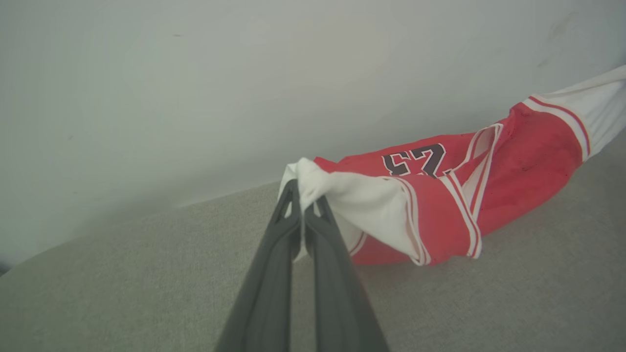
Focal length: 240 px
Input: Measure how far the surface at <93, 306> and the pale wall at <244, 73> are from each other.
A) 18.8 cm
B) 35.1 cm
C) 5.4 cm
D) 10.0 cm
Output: B
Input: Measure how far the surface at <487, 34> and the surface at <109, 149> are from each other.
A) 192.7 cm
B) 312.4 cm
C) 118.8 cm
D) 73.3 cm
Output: D
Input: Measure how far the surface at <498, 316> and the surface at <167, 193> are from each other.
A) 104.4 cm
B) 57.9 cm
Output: B
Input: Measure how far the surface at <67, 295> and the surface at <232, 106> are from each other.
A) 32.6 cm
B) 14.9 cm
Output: A
